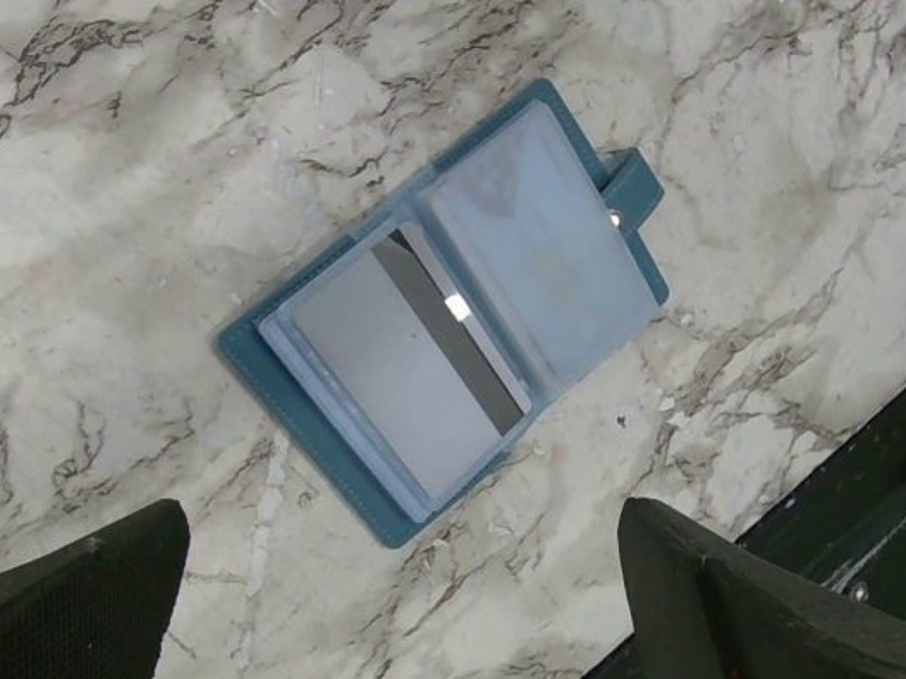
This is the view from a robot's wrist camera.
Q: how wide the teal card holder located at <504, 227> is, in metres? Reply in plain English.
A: The teal card holder located at <504, 227> measures 0.098 m across.
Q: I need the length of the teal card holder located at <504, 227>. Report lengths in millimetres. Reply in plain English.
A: Measured along its longest side, the teal card holder located at <504, 227> is about 169 mm.
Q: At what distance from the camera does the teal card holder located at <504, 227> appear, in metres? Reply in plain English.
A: The distance between the lens and the teal card holder located at <504, 227> is 0.265 m.
